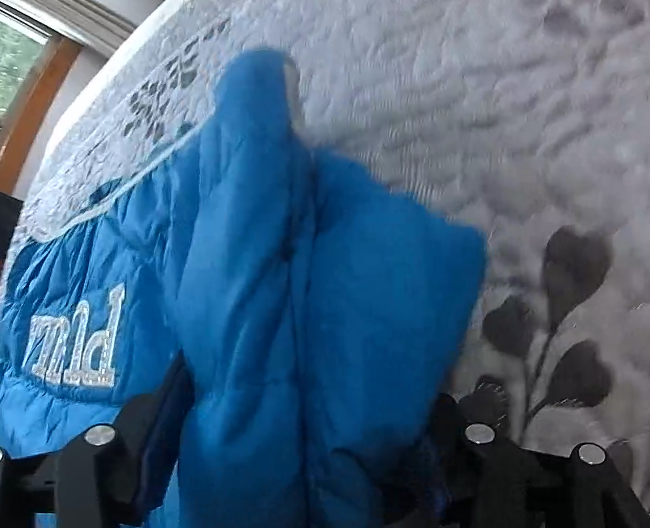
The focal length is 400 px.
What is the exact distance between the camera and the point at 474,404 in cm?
11.6

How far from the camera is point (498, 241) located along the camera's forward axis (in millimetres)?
127

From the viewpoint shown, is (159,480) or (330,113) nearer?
(159,480)

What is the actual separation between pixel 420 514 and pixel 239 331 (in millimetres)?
85

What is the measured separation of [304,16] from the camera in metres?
0.257

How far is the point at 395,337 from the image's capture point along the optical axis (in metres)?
0.094

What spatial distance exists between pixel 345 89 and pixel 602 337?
171 mm

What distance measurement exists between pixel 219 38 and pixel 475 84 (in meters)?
0.294

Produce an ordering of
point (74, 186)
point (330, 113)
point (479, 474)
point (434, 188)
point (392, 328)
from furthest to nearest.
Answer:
point (74, 186), point (330, 113), point (434, 188), point (392, 328), point (479, 474)

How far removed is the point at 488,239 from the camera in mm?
129

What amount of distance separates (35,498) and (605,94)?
20.5 centimetres

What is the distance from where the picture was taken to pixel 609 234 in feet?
0.334

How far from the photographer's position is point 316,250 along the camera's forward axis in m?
0.109

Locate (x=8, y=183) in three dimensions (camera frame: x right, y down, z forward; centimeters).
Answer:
(-145.2, -36.8, 140.6)

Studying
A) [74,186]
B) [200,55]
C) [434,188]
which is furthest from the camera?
[74,186]

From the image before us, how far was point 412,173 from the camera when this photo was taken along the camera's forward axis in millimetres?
158

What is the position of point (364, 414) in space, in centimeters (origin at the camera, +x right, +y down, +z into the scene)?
(0.9, 3.4, 8.8)

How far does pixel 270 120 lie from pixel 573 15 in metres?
0.144

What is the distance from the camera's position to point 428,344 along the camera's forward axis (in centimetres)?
9.4

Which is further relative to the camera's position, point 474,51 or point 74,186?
point 74,186

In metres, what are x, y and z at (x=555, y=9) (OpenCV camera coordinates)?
(0.109, -0.113, 0.134)

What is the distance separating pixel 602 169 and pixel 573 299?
0.045 m

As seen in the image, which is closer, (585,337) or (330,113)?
(585,337)
